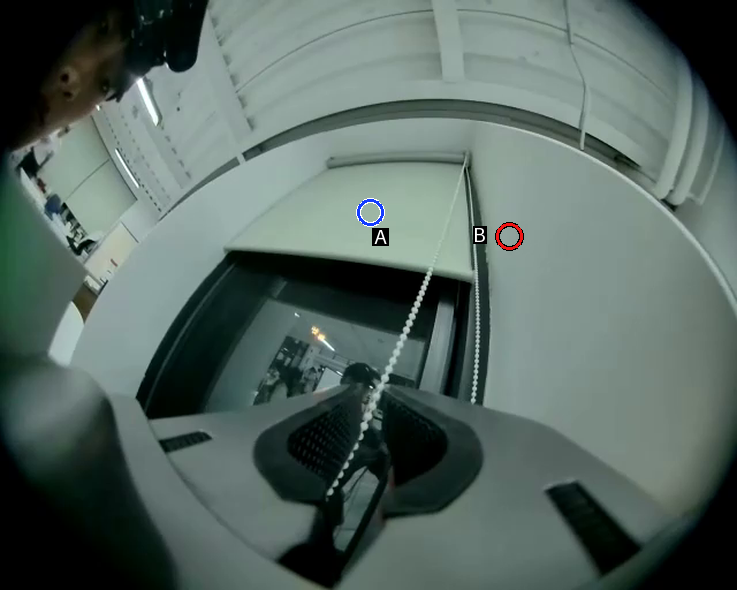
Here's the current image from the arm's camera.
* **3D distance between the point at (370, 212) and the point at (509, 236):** 0.329 metres
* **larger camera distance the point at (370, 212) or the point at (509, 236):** the point at (370, 212)
